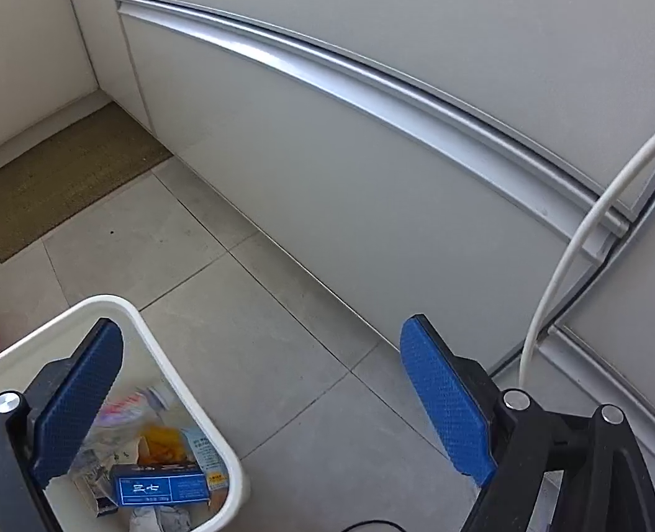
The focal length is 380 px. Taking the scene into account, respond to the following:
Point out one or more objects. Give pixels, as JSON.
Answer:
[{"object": "white cable", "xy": [623, 179]}]

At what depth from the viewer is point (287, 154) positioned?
387 millimetres

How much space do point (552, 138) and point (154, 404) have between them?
0.481 meters

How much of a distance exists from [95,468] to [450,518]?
1.527 feet

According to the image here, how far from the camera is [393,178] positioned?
0.296m

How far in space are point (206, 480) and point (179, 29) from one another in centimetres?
54.5

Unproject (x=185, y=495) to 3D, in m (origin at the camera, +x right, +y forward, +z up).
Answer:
(-0.147, 0.362, -0.270)

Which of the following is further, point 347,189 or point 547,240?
point 347,189

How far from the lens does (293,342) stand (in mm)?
562

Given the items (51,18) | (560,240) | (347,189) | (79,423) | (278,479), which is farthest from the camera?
(51,18)

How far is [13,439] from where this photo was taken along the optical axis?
0.167 feet

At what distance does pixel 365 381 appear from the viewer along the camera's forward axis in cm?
53.3

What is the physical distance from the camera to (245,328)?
572mm

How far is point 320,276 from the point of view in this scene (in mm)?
513

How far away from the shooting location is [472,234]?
268 millimetres

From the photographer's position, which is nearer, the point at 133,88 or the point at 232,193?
the point at 232,193

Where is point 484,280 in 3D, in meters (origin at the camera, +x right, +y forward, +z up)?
(0.125, 0.287, -0.014)

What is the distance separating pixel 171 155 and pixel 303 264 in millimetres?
483
